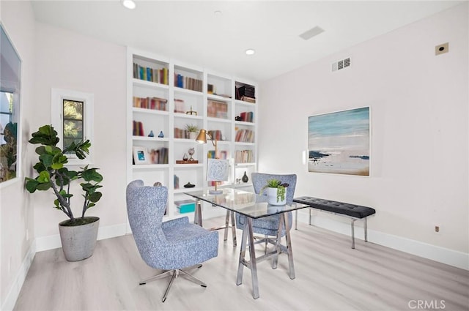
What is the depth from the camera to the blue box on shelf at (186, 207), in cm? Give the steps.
Opposite edges: (175, 204), (195, 204)
True size across the view ~ 36.0 cm
Size in the image = 195 - 175 = 20 px
Focal length ~ 230 px
Depth = focal length * true size / size in the image = 230 * 36.0 / 20 = 414.0 cm
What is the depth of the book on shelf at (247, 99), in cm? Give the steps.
Opposite edges: (240, 98), (255, 101)
True size across the view ~ 32.8 cm
Size in the image = sqrt((255 - 240)**2 + (101 - 98)**2) = 15 px
Depth = focal length * true size / size in the image = 230 * 32.8 / 15 = 502.9 cm
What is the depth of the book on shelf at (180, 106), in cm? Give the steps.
Opposite edges: (179, 99), (179, 112)
True size across the view ~ 24.8 cm
Size in the image = 112 - 99 = 13 px
Depth = focal length * true size / size in the image = 230 * 24.8 / 13 = 438.8 cm
